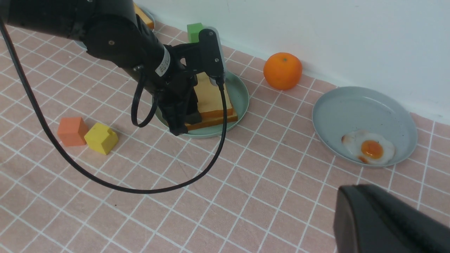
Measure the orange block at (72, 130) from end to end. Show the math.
True span ≈ 5.0 cm
Edge pixels: (72, 117), (73, 145)
Apparent span = √((73 - 72)² + (145 - 117)²) = 28 px
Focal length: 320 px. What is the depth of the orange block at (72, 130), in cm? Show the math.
Depth = focal length · true span / apparent span = 320 · 5.0 / 28 = 57.1 cm
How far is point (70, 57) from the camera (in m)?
0.72
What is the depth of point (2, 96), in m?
0.64
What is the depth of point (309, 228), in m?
0.48
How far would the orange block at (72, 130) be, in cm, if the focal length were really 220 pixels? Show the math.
Depth = focal length · true span / apparent span = 220 · 5.0 / 28 = 39.3 cm
